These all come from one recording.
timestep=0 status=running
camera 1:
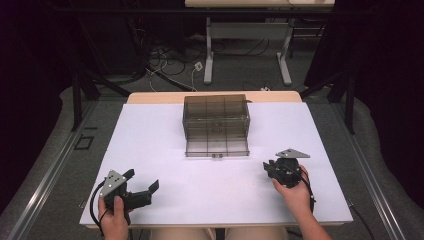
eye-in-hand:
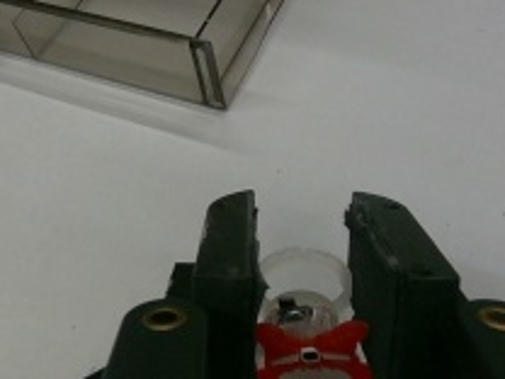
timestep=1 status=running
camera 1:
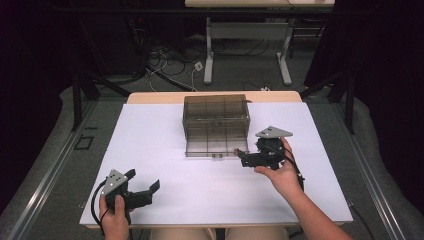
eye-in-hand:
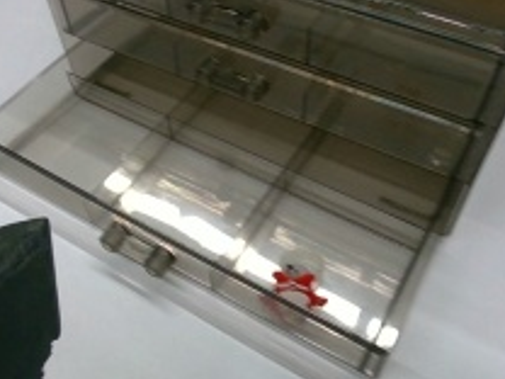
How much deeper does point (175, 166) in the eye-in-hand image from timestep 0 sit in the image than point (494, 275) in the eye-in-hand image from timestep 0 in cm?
2.9 cm
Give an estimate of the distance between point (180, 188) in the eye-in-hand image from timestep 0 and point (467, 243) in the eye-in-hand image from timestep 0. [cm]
8.5 cm
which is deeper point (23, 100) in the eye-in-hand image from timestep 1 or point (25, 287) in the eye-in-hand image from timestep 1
Point (23, 100) in the eye-in-hand image from timestep 1
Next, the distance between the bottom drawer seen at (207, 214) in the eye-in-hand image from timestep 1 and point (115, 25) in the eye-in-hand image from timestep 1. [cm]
10.7 cm
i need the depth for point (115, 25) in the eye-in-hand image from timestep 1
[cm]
27.0 cm
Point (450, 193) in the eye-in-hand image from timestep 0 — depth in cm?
15.4 cm
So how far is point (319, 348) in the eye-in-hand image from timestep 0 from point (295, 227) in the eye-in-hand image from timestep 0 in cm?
7.7 cm
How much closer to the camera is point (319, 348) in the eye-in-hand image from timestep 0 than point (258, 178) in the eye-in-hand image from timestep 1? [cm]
20.0 cm
